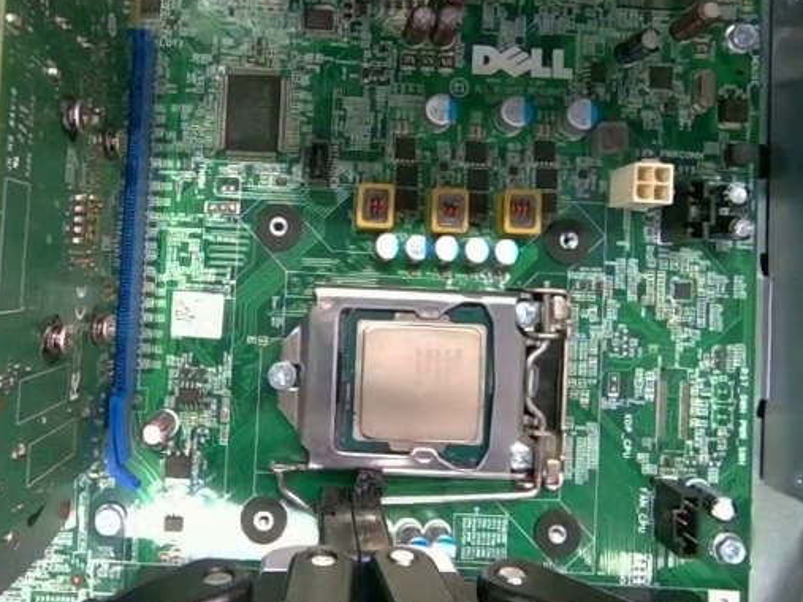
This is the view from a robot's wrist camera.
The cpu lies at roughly 156 mm from the camera.
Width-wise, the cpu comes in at 31 mm.
